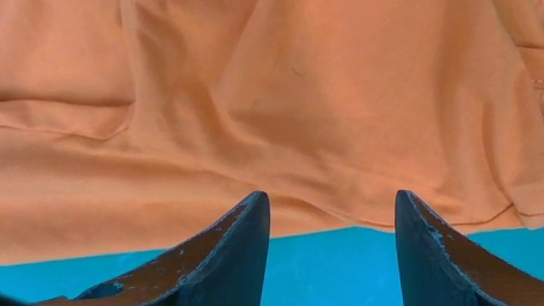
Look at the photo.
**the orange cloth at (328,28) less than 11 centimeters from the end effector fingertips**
Yes

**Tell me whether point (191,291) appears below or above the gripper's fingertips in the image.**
Below

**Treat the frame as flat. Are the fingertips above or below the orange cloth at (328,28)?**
Below

